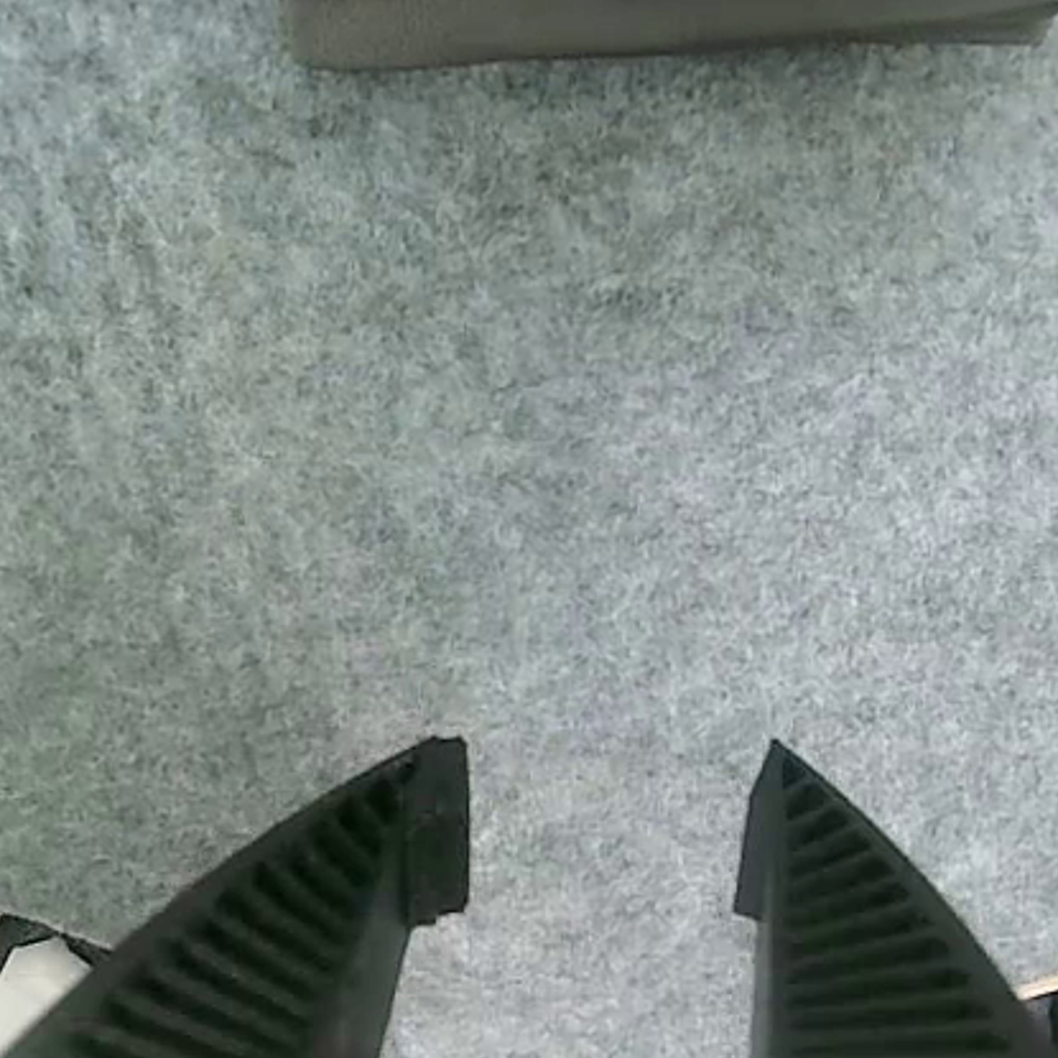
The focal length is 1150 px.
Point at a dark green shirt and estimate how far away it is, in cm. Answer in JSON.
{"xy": [669, 16], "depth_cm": 19.0}
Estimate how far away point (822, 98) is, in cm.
21.0
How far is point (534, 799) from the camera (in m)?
0.23
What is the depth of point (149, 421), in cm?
20.5
